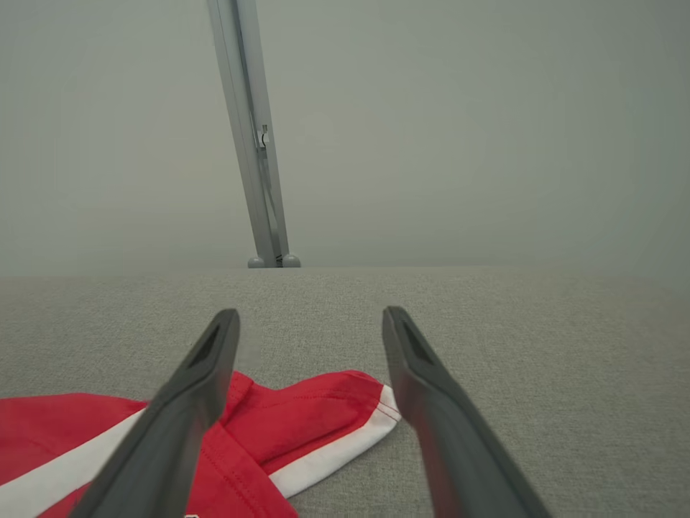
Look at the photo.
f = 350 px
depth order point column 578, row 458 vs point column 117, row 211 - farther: Point column 117, row 211.
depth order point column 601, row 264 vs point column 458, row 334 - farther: Point column 601, row 264.
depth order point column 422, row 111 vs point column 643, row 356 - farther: Point column 422, row 111.
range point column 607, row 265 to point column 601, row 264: 1.2 cm.
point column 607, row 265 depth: 70.9 cm.
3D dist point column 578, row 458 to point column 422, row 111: 53.5 cm.
